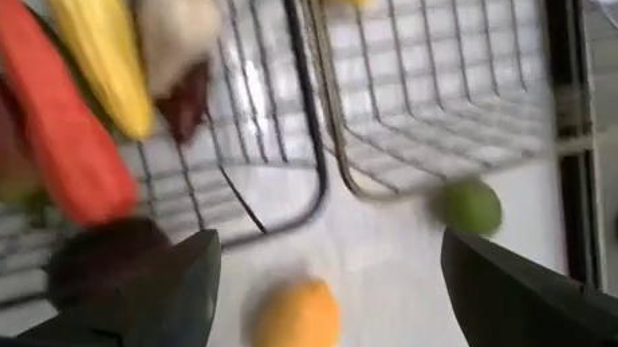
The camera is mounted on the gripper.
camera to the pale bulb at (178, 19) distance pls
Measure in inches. Depth: 8.9 in.
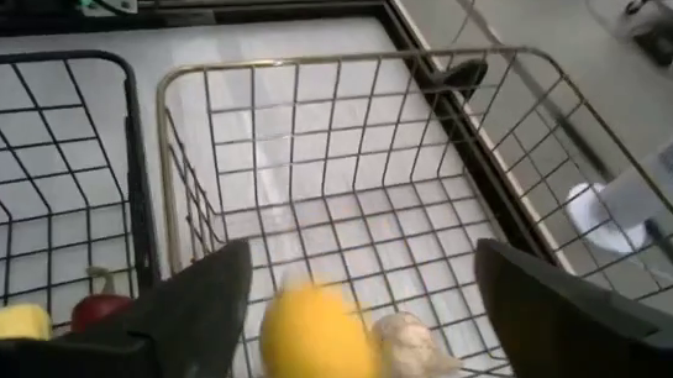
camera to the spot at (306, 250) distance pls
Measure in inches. Depth: 12.9 in.
